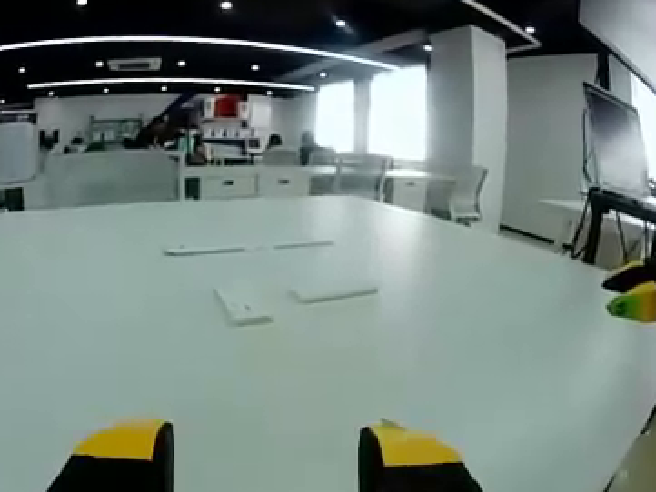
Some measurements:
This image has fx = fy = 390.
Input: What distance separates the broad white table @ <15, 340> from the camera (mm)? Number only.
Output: 259
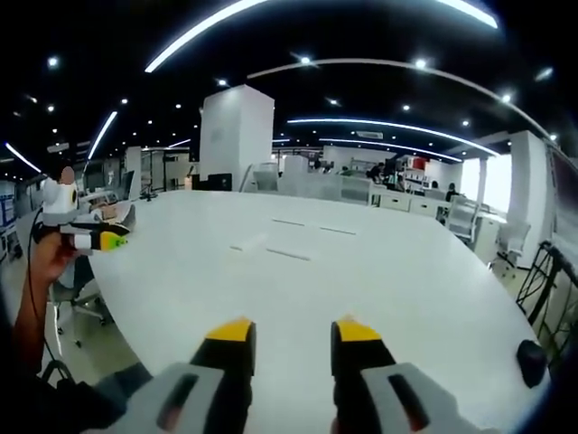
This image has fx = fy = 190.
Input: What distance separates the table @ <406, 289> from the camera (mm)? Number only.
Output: 289
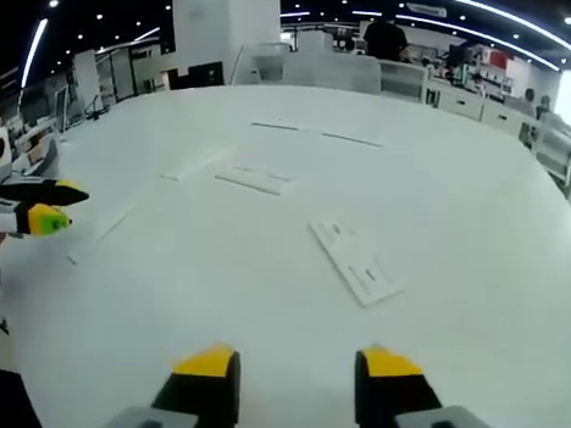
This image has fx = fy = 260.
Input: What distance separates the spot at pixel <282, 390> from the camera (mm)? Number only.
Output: 127
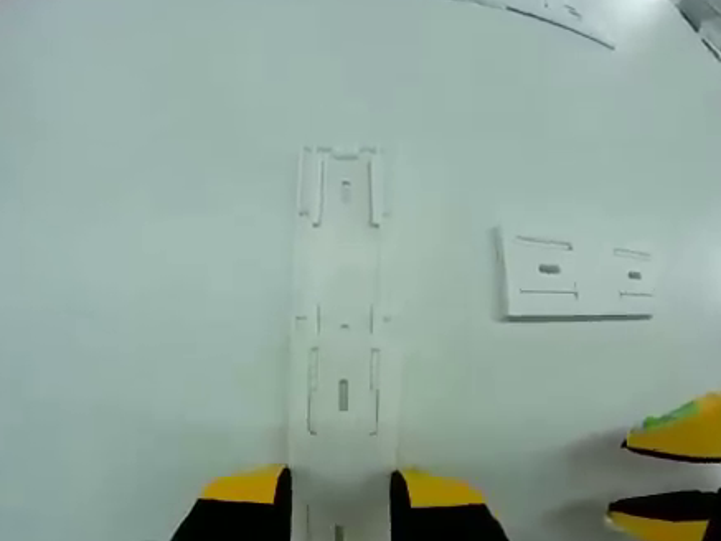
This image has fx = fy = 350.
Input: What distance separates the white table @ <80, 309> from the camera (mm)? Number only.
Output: 128
